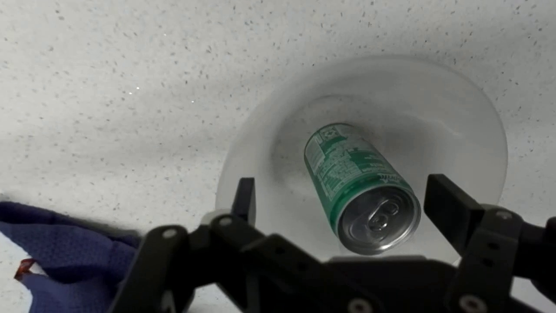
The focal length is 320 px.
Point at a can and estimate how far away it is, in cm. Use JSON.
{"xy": [347, 164], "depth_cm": 21.1}
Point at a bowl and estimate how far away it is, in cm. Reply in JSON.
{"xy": [468, 113], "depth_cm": 29.4}
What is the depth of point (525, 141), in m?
0.317
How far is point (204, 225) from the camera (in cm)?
11.8
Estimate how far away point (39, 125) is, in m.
0.247
